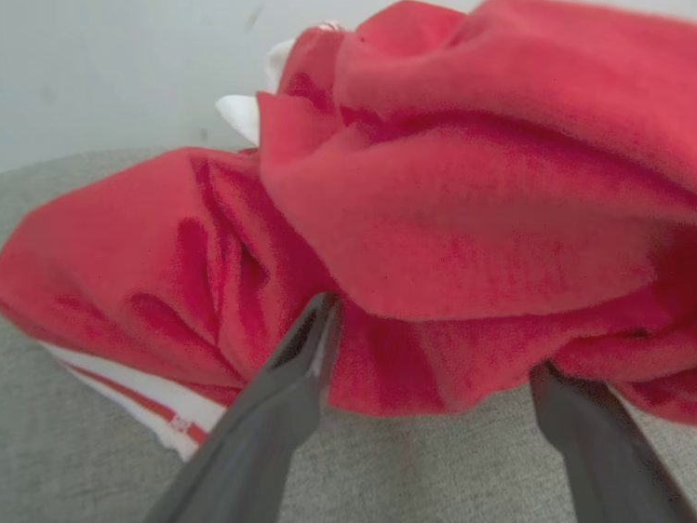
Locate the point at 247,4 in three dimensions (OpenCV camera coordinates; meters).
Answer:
(-0.060, -0.155, 0.289)

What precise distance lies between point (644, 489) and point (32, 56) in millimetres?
359

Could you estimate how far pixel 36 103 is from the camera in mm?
316

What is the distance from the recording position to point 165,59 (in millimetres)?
307

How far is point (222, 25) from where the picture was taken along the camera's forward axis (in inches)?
11.70

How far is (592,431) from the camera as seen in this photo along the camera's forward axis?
0.07 metres

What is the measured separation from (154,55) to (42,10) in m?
0.06

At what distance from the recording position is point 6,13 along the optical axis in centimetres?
27.5

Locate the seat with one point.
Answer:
(419, 492)

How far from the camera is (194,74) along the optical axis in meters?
0.32

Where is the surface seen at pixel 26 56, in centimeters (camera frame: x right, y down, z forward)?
(-18.4, -11.8, 29.3)

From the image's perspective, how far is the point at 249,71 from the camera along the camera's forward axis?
0.32m

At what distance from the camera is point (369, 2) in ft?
0.98

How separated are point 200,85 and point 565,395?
317 millimetres

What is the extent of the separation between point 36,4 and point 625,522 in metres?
0.35
